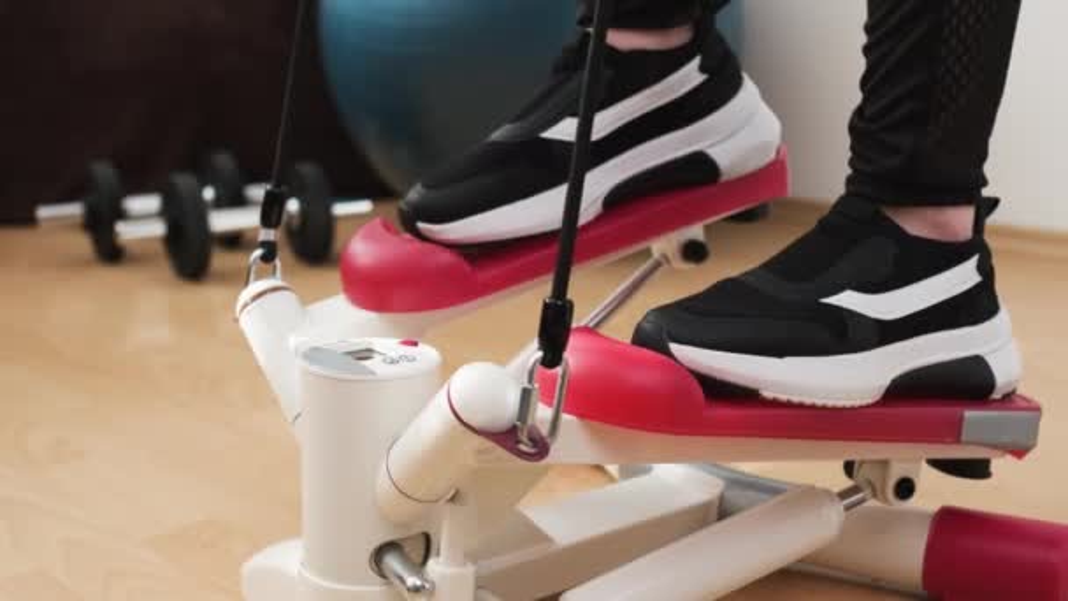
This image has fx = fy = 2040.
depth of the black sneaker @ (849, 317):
135 centimetres.
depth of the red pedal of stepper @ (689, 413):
129 centimetres.
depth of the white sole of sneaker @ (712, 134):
157 centimetres.
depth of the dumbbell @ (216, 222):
259 centimetres.
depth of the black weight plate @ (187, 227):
247 centimetres.
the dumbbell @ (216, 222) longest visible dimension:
35 centimetres.
